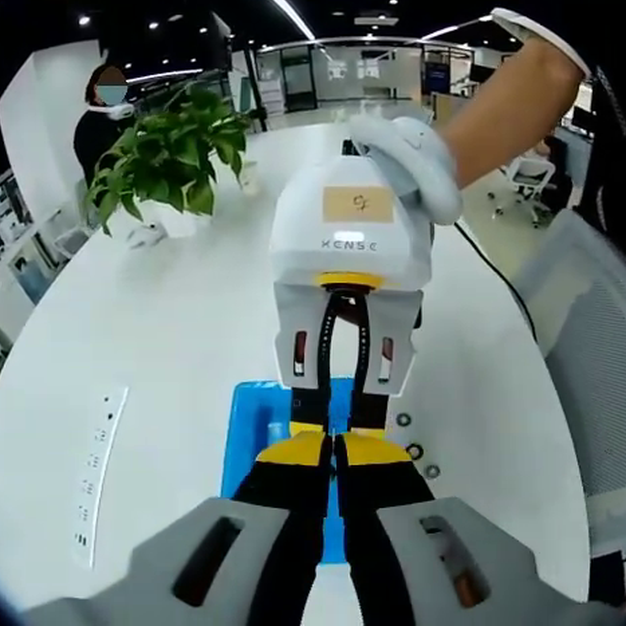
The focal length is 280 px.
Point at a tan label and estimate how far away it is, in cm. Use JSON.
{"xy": [345, 203], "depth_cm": 9.7}
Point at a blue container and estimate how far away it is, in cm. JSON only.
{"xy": [259, 424], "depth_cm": 27.5}
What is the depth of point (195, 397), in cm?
30.7
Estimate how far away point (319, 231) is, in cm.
9.7
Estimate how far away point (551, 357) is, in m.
0.320
